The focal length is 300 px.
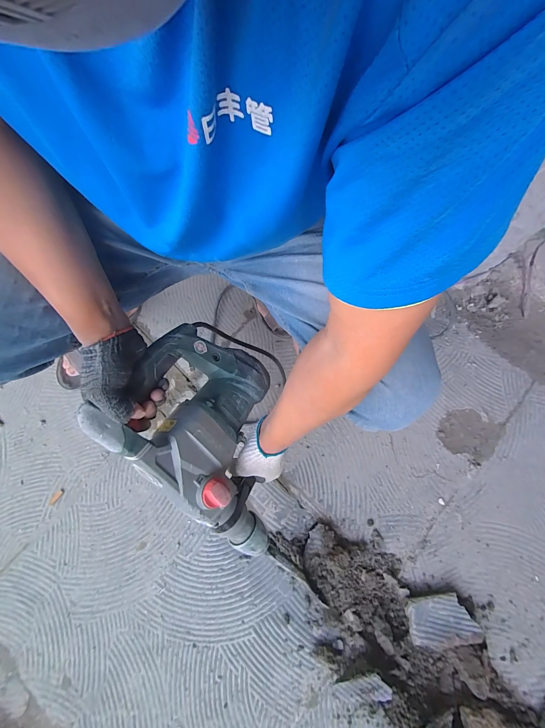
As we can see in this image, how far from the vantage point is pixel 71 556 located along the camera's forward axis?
617 mm

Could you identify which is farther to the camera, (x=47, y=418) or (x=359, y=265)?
(x=47, y=418)

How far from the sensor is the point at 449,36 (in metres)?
0.09

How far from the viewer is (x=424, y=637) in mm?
555

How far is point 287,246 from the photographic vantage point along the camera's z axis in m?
0.41

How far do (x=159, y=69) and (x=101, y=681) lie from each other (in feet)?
2.88

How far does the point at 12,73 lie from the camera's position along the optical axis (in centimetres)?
17.7

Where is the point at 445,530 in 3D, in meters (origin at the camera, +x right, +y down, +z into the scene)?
(0.356, 0.341, 0.619)

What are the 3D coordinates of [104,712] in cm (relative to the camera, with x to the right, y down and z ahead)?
(-30.4, 62.8, 54.5)

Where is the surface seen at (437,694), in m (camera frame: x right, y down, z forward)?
(0.313, 0.625, 0.572)

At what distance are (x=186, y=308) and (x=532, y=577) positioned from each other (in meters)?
0.94

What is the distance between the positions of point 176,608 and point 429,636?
1.568 ft

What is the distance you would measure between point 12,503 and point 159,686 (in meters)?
0.47

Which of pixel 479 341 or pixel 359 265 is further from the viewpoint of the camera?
pixel 479 341

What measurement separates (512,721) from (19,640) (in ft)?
2.97

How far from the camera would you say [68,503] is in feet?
2.12

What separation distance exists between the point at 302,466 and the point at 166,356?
1.330ft

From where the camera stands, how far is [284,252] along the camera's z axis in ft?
1.33

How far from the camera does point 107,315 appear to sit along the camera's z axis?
0.35 m

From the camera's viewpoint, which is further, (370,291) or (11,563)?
(11,563)

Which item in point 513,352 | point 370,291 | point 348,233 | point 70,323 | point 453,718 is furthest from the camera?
point 513,352

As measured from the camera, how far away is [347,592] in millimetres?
586

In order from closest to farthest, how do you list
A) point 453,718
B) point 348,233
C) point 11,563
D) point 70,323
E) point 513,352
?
point 348,233, point 70,323, point 453,718, point 11,563, point 513,352
